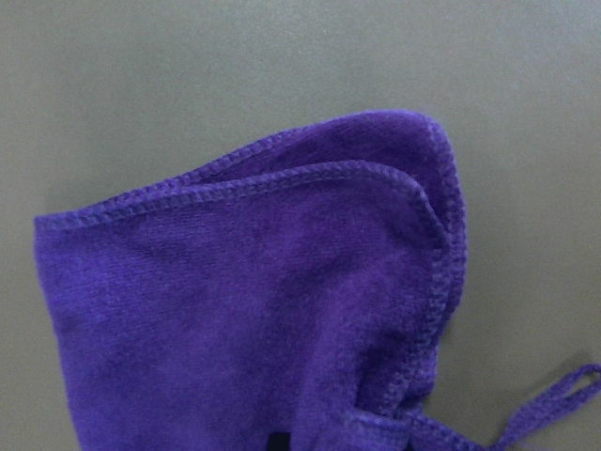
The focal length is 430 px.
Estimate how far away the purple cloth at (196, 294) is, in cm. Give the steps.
Real size ~ 14.6 cm
Edge pixels: (47, 304), (463, 277)
Size in the image = sqrt((463 - 47)**2 + (304 - 277)**2) = 417 px
Depth = focal length * real size / size in the image = 430 * 14.6 / 417 = 15.1 cm
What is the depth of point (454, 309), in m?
0.151
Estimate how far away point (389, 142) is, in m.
0.153
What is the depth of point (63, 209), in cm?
16.2
